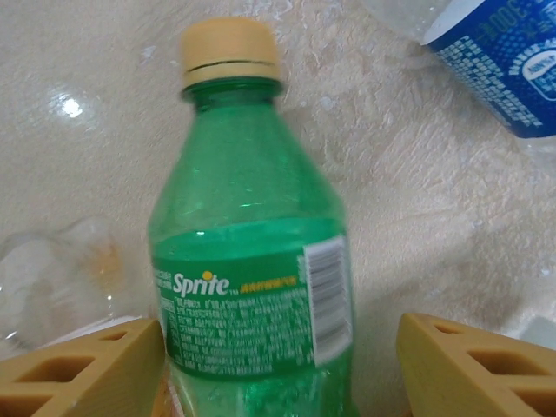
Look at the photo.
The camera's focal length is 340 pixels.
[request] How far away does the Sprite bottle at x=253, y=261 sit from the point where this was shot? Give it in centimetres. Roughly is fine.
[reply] 8
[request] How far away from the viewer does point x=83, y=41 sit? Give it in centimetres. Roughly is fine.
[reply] 14
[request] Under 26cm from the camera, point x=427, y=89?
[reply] yes
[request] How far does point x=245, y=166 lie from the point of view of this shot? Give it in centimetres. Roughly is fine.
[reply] 9
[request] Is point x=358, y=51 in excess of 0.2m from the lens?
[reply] no
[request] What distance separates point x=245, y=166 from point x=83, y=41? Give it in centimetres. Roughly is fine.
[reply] 11
